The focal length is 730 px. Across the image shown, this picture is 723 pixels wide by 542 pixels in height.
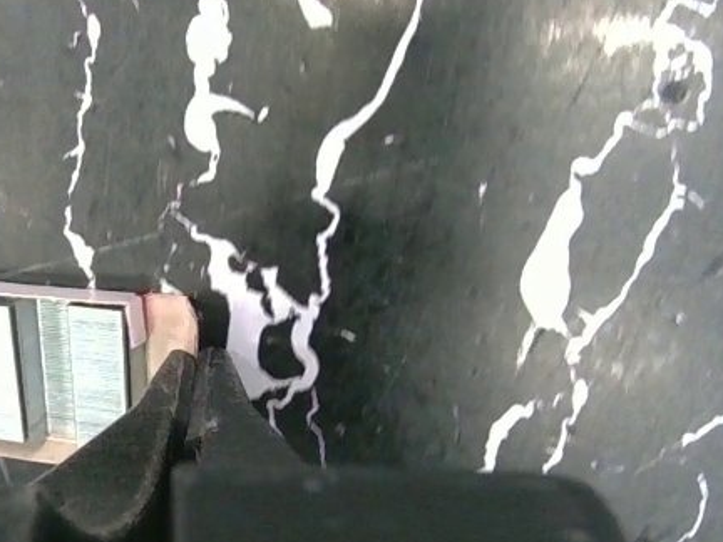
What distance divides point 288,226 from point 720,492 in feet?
0.313

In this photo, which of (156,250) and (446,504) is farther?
(156,250)

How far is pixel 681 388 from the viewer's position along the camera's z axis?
0.469 ft

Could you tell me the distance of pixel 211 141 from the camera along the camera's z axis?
137 mm

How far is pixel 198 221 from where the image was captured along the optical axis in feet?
0.466

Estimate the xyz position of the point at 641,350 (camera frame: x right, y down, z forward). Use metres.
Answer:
(0.050, 0.014, 0.142)

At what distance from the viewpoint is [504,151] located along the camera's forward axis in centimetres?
13.4

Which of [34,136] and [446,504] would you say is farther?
[34,136]

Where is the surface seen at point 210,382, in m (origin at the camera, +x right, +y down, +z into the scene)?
(-0.025, 0.019, 0.119)

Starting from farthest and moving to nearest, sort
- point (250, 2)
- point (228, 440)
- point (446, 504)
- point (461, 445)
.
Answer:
point (461, 445)
point (250, 2)
point (228, 440)
point (446, 504)

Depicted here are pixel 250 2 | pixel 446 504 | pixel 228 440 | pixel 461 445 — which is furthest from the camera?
pixel 461 445

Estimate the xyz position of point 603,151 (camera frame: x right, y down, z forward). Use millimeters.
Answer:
(40, -20, 132)

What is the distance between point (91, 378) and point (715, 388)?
121 millimetres

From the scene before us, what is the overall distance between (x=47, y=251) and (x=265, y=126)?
5.5cm

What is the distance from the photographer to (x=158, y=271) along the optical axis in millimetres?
146

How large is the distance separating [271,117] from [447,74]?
0.105 feet

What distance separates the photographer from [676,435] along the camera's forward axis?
146mm

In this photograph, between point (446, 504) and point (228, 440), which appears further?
point (228, 440)

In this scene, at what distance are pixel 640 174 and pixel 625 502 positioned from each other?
64mm

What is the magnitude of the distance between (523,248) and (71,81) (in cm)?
9.2

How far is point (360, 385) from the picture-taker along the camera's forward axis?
14.9cm

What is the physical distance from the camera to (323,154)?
0.136 meters

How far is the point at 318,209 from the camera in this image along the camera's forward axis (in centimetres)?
13.9
